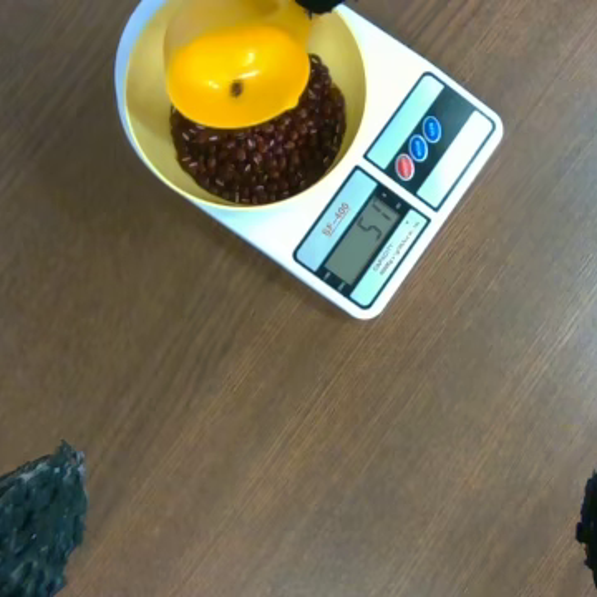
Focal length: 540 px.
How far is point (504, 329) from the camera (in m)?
0.334
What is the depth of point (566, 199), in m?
0.342
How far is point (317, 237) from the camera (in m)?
0.315
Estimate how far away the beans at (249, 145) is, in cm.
30.2
